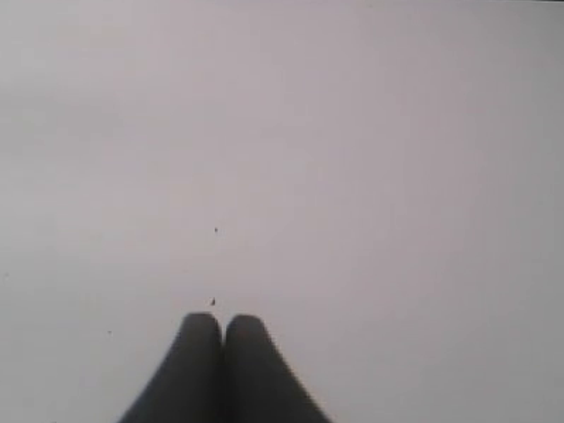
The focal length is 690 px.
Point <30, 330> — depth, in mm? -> 330 millimeters
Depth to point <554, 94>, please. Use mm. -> 567 millimeters
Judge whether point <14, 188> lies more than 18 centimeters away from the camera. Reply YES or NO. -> YES
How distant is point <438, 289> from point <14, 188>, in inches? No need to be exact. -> 10 inches
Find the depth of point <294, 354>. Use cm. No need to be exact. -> 33 centimeters
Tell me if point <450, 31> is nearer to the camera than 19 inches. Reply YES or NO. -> NO
